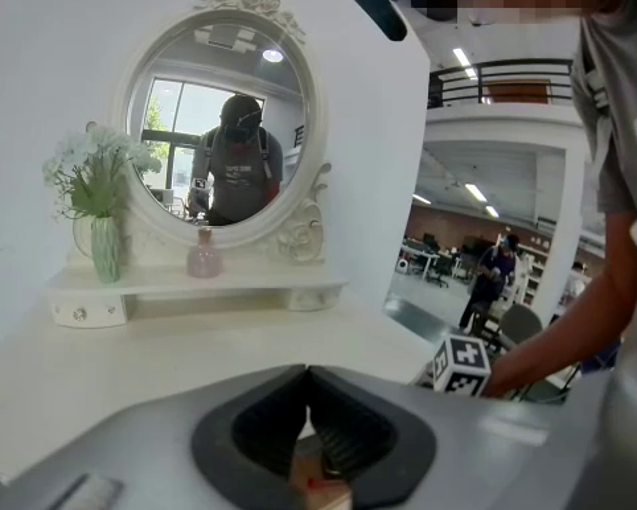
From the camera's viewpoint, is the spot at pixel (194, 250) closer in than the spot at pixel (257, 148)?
yes
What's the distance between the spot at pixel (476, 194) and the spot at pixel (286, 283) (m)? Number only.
5.341
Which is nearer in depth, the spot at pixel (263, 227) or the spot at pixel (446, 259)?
spot at pixel (263, 227)
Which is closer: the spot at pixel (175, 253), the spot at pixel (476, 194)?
spot at pixel (175, 253)
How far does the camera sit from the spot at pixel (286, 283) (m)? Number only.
0.480
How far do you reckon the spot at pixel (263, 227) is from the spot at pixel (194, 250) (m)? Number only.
0.190
